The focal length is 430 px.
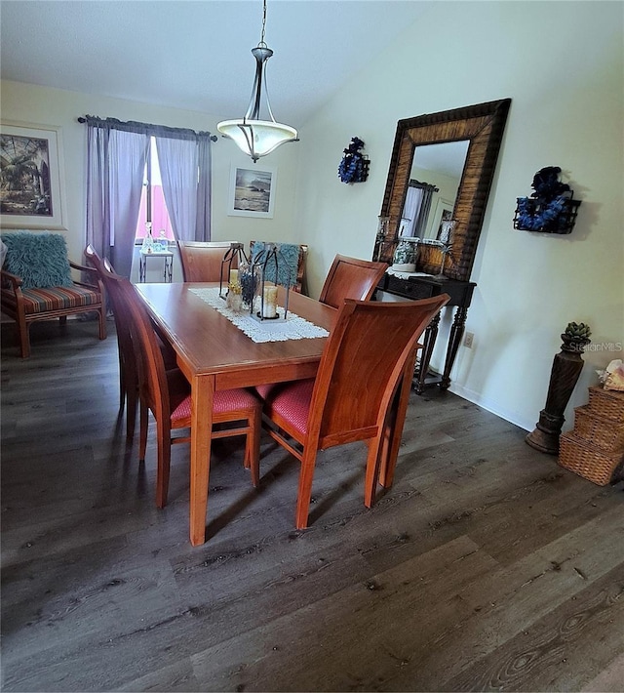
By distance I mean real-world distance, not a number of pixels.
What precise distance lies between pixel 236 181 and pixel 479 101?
2.75 m

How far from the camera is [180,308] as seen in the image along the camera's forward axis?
2164 millimetres

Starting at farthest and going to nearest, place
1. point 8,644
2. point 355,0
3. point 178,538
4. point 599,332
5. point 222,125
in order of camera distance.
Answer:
point 355,0
point 599,332
point 222,125
point 178,538
point 8,644

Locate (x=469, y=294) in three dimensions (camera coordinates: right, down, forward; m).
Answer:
(1.18, -0.39, 3.19)

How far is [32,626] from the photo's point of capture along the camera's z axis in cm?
131

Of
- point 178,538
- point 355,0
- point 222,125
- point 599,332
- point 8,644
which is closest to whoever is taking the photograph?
point 8,644

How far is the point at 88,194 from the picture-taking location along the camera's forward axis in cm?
412

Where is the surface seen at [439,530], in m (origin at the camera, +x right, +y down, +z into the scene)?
(0.56, 0.81, 1.87)

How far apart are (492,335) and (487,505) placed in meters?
1.42

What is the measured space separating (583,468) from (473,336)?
119 cm

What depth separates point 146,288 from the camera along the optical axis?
257cm

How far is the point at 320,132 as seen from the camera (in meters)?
4.69

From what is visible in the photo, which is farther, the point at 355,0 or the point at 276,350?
the point at 355,0

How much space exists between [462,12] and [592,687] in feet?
12.7

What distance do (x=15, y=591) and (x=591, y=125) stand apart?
3.49 metres

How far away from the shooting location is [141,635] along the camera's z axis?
1313 mm

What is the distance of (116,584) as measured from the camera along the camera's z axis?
1476 millimetres

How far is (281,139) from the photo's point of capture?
2191 millimetres

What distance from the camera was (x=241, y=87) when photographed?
13.1 ft

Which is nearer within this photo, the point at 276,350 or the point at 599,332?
the point at 276,350

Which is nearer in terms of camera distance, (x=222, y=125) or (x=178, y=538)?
(x=178, y=538)

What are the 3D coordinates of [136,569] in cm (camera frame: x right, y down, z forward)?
(-63, 80, 154)

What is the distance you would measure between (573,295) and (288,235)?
140 inches
